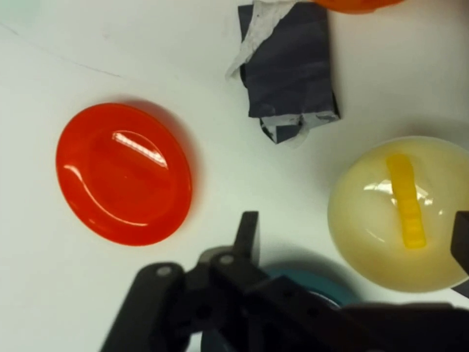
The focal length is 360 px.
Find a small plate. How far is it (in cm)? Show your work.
Pixel: (361, 244)
Edges: (367, 279), (460, 147)
Apparent span = √((460 - 367)² + (279 - 147)²) = 161 px
Actual span ≈ 8.1 cm
Distance = focal length × actual span / apparent span = 360 × 8.1 / 161 = 18.1 cm
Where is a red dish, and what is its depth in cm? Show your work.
Pixel: (124, 173)
Edges: (70, 120), (178, 228)
Apparent span = √((178 - 70)² + (228 - 120)²) = 153 px
Actual span ≈ 9.7 cm
Distance = focal length × actual span / apparent span = 360 × 9.7 / 153 = 22.8 cm
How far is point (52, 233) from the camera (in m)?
0.27
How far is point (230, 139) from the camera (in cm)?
22.4
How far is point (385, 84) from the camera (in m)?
0.20
